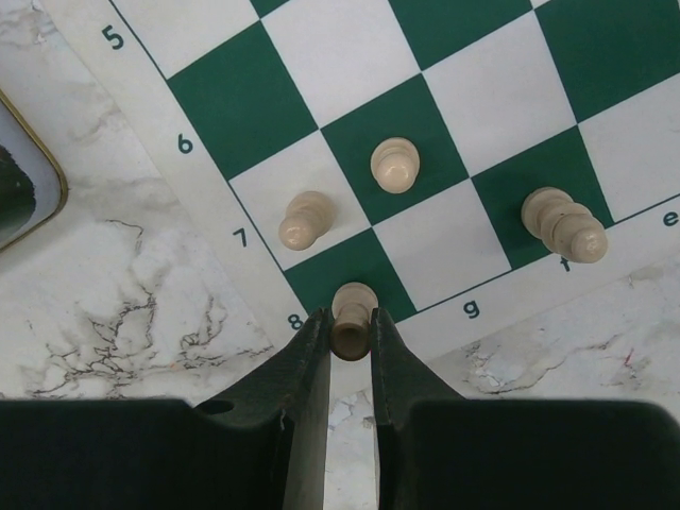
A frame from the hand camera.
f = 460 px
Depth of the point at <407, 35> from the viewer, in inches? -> 5.5in
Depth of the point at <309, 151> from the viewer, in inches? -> 6.1in
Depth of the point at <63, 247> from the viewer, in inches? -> 7.1in
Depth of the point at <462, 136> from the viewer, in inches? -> 5.8in
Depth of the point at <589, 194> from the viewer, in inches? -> 5.8in
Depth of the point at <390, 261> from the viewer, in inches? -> 6.5in
